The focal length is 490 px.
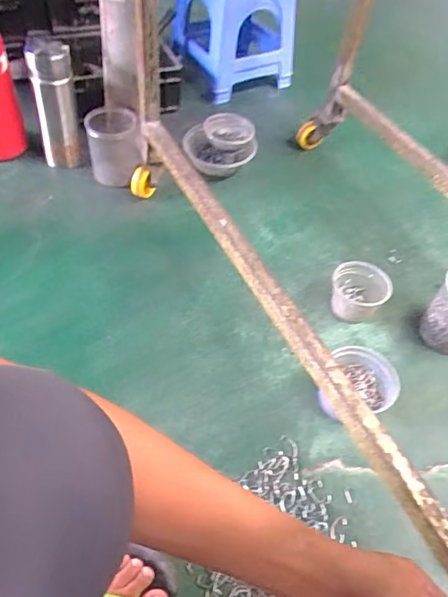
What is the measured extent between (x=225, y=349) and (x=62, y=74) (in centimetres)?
63.4

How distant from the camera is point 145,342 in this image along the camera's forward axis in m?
0.84

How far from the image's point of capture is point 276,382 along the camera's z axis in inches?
31.91

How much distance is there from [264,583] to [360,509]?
381 mm

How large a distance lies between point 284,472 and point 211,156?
28.13 inches

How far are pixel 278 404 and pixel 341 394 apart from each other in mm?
186

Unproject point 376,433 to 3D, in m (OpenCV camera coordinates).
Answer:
(0.184, 0.162, 0.582)

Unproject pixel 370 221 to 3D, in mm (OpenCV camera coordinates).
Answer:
(330, -173, 1095)

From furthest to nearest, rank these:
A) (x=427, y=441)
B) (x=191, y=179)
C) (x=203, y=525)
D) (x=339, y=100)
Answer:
(x=339, y=100) → (x=191, y=179) → (x=427, y=441) → (x=203, y=525)

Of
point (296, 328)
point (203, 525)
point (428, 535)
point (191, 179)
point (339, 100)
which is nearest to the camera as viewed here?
point (203, 525)

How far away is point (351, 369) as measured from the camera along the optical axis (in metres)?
0.79

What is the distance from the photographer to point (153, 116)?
3.230 feet

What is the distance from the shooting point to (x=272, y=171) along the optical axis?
1245mm

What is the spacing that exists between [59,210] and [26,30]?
1.673 feet

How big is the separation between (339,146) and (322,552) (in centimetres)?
101.0

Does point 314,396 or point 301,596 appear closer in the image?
point 301,596

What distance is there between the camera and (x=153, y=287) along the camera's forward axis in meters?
0.92

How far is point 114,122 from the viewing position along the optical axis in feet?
3.58

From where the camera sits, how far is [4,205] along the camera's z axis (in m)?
1.04

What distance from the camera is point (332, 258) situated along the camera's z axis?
3.340 ft

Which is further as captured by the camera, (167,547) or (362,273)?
(362,273)

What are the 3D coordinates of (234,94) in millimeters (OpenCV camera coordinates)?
(29, -571, 1367)

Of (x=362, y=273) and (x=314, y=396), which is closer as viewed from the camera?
(x=314, y=396)
